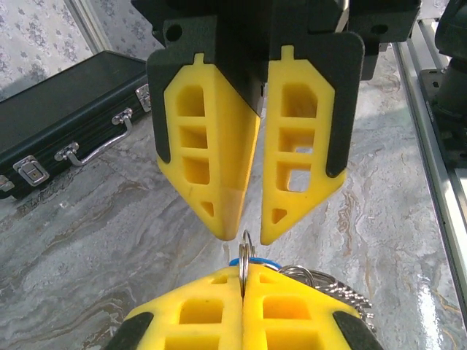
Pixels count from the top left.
[request] How far away along the pointing direction is the black latched case at (63,120) from the gripper fingertips (metres)?
[reply] 0.317 m
[request] Looking at the image, how far left or right of the fingertips is the black latched case at (63,120) (metres)?
[reply] left: 0.246 m
